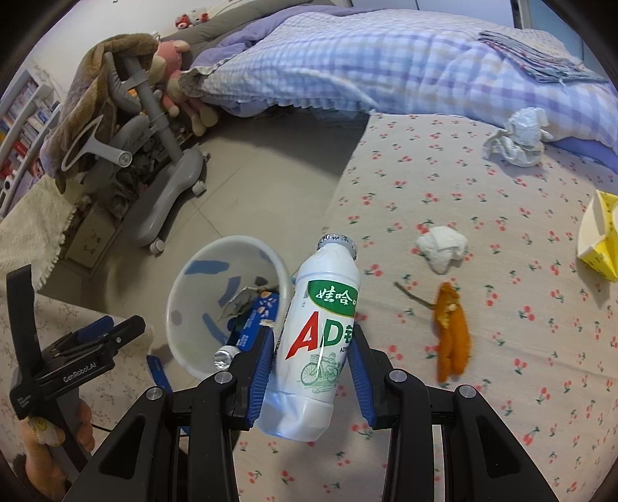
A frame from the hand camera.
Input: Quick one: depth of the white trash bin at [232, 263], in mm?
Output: 345 millimetres
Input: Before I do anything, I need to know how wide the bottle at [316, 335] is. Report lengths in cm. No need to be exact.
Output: 3 centimetres
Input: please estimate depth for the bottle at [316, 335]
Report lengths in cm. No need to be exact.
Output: 10 centimetres
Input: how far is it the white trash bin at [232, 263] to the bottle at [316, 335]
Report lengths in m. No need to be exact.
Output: 0.27 metres
